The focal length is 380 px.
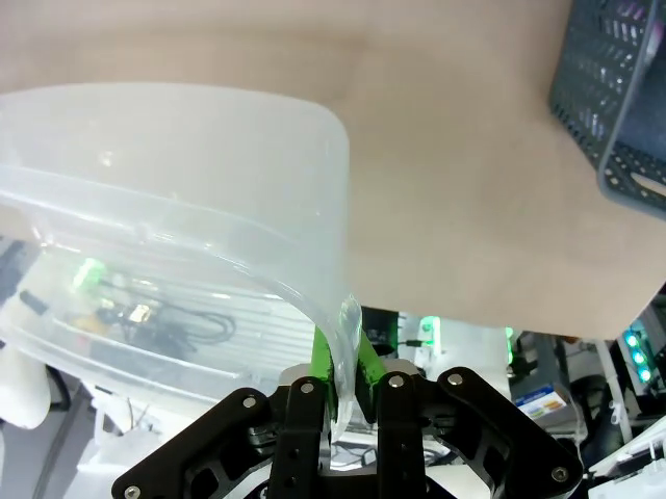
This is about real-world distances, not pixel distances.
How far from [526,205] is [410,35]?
0.202 meters

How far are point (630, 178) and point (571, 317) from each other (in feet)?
0.944

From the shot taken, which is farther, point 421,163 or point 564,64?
point 421,163

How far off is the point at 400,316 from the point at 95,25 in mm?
630

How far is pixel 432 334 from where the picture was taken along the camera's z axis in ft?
2.088

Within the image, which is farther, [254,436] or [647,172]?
[647,172]

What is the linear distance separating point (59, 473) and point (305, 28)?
4447mm

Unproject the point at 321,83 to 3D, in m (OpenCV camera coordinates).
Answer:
(-0.010, -0.147, 0.297)

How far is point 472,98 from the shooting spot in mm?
287

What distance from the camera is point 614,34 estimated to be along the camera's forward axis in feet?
0.529

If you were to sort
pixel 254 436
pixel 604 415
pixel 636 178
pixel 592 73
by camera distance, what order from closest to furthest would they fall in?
pixel 254 436, pixel 592 73, pixel 636 178, pixel 604 415

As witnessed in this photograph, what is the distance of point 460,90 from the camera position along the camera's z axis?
0.933 ft

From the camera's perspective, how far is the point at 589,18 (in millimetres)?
190

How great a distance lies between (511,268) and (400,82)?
247 mm

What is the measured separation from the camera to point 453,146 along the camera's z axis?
12.58 inches

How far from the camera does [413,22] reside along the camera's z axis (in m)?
0.252

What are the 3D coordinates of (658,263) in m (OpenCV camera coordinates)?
(0.430, 0.008, 0.366)

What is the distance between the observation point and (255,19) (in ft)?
0.862

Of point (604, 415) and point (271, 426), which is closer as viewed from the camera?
point (271, 426)

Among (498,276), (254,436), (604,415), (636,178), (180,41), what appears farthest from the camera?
(604,415)

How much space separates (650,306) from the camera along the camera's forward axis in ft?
3.851

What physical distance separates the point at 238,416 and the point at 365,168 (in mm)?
287

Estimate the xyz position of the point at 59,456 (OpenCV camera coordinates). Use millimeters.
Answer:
(-2879, 2101, 2808)
